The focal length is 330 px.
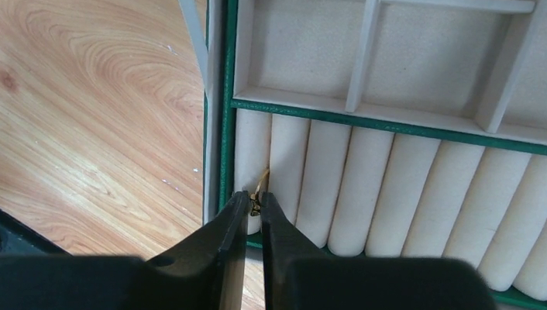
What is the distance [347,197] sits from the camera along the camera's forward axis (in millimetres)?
140

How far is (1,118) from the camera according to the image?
234 mm

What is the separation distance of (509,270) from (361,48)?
0.109 m

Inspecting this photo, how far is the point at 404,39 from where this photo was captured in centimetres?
12.2

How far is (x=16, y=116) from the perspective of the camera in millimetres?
231

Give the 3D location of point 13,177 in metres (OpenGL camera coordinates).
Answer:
(-0.202, -0.017, -0.254)

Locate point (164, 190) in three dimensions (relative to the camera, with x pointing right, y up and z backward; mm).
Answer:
(-75, -24, -228)

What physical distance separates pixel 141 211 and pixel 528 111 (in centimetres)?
22.9

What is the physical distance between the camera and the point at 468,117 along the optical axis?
12.6cm

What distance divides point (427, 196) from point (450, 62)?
5.2cm

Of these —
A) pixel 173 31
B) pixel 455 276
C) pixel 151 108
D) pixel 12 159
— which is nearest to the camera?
pixel 455 276

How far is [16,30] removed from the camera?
8.10 inches

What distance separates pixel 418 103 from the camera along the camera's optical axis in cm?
12.9

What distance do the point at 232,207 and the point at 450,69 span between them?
0.094m

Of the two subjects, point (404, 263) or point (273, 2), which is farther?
point (273, 2)

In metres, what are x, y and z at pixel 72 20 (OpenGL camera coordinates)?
(-0.120, 0.080, -0.196)

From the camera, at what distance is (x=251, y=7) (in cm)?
12.5

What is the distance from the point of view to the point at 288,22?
12.7cm

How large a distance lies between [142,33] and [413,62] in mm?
147

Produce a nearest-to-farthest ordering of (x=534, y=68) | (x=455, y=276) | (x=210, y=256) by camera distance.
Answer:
1. (x=455, y=276)
2. (x=210, y=256)
3. (x=534, y=68)

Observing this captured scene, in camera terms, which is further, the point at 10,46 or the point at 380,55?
the point at 10,46

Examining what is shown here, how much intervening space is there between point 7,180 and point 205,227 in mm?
245

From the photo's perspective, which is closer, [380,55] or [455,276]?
[455,276]
